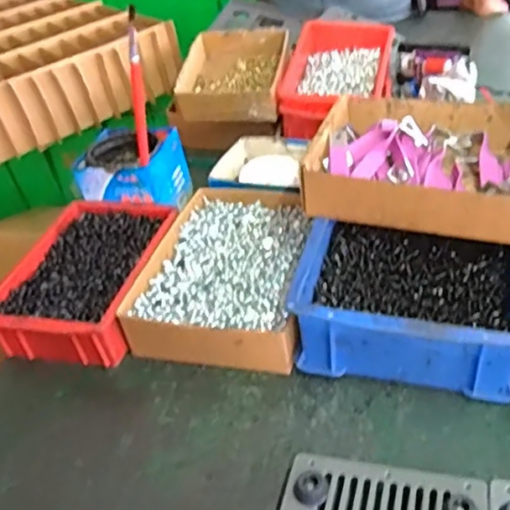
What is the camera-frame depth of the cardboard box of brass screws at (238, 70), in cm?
83.5
